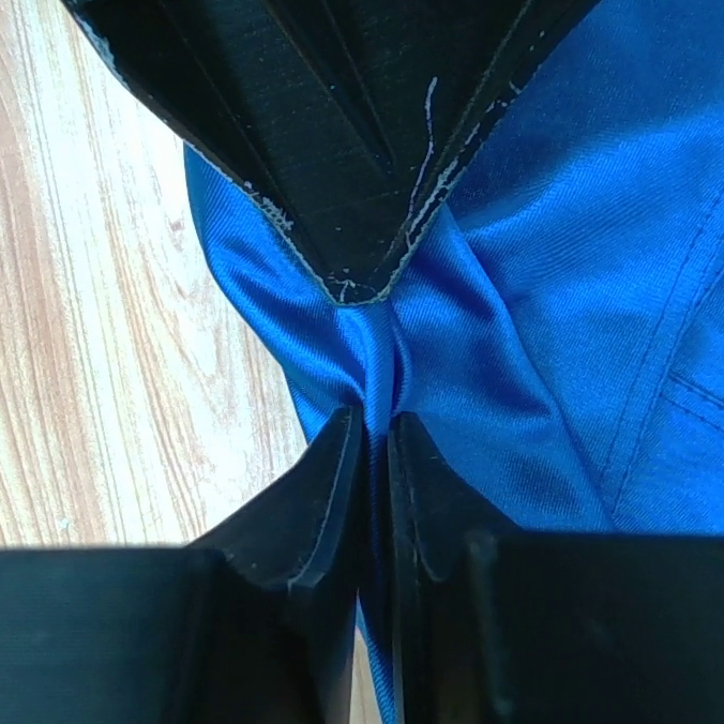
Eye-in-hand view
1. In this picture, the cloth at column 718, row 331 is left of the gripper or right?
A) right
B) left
A)
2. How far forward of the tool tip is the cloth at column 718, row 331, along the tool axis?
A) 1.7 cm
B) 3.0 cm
A)
